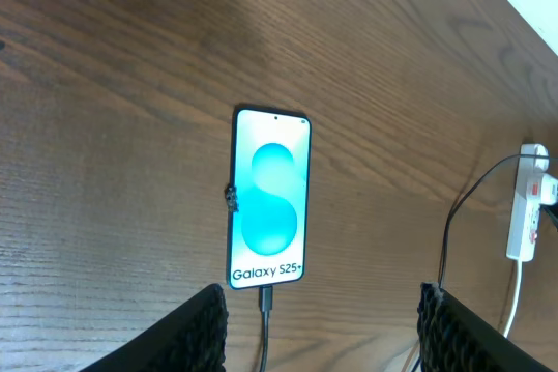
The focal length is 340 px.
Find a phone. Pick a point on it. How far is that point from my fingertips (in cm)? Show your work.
Where the fingertips would meet: pixel (325, 306), depth ~ 9.5 cm
Phone: pixel (269, 171), depth ~ 30.1 cm
Forward = object depth - fingertip depth = 30.1 - 9.5 = 20.6 cm
Right of the fingertips ~ -5.2 cm
Down from the fingertips ~ -4.7 cm
Distance = sqrt(forward**2 + right**2 + down**2) = sqrt(20.6**2 + (-5.2)**2 + (-4.7)**2) = 21.8 cm
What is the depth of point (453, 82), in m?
0.471
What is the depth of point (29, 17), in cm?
20.9
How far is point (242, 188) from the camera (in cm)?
28.8
